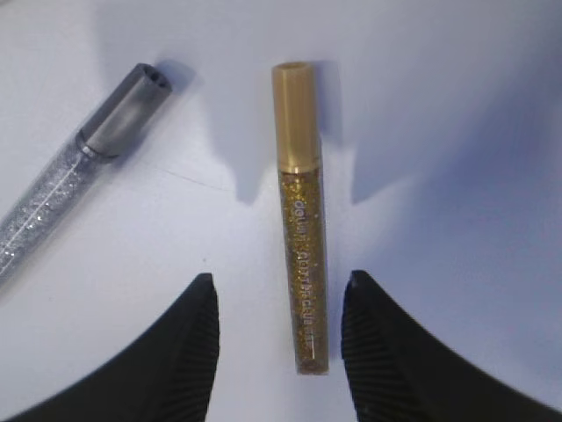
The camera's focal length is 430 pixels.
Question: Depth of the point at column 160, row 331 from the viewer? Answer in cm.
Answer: 8.6 cm or so.

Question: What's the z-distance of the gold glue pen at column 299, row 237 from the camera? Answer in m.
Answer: I'd estimate 0.147 m.

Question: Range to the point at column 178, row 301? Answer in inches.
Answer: Around 3.9 in.

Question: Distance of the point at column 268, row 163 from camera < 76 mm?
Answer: Nope

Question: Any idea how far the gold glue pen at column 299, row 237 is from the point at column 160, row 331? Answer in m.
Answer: I'd say 0.069 m.

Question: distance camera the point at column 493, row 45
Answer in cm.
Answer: I'd say 12.9 cm.

